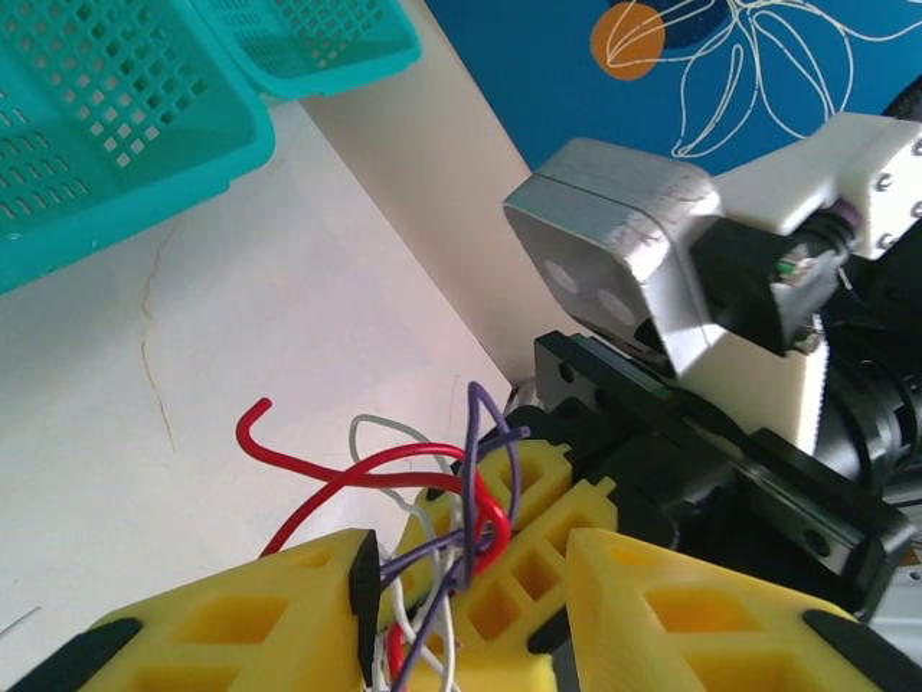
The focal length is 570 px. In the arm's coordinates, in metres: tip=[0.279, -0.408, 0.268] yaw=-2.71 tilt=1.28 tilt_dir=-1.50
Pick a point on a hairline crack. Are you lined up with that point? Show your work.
Hairline crack: pixel (144, 355)
Going straight down, the gripper lands: left of the picture
Error right in the picture ≈ 0.002 m
Error up in the picture ≈ 0.162 m
Picture right, in the arm's axes = (cos(yaw), sin(yaw)) = (cos(-2.71), sin(-2.71)) = (-0.908, -0.418)
Picture up, in the arm's axes = (-sin(yaw), cos(yaw)) = (0.418, -0.908)
Move = error right × picture right + error up × picture up = 0.002 × (-0.908, -0.418) + 0.162 × (0.418, -0.908) = (0.066, -0.148) m
New position = tip + move = (0.279, -0.408) + (0.066, -0.148) = (0.345, -0.556) m
Length of the move = √(0.066² + (-0.148)²) = 0.162 m
Lined up (within 0.02 m)? 0.162 ≥ 0.02, so no
